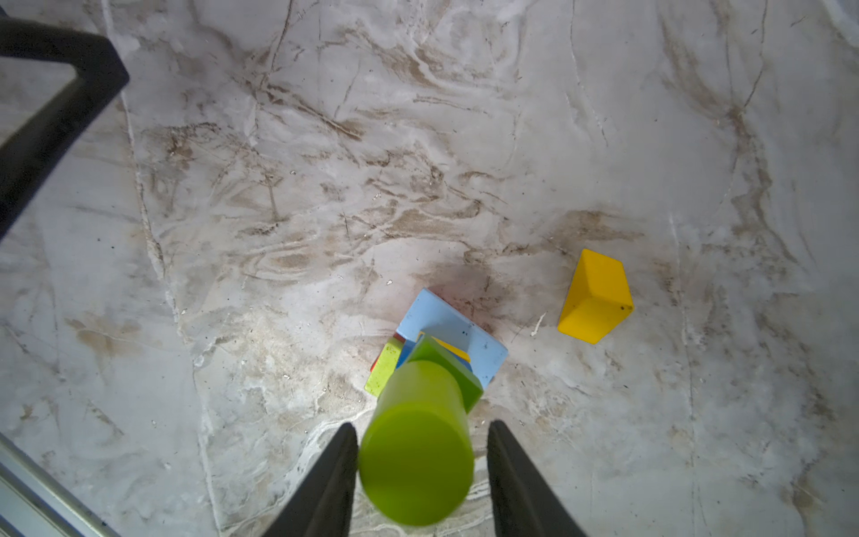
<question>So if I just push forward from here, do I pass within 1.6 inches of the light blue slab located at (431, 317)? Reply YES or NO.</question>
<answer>YES.</answer>
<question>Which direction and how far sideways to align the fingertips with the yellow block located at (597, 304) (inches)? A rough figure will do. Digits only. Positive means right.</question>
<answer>+4</answer>
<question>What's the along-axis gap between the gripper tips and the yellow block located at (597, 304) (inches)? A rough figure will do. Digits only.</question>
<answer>4</answer>
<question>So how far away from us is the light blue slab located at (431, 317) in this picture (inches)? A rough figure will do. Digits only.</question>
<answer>7</answer>
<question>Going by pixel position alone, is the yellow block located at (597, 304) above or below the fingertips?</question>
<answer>Above.</answer>
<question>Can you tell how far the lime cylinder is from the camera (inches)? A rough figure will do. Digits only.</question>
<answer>3</answer>
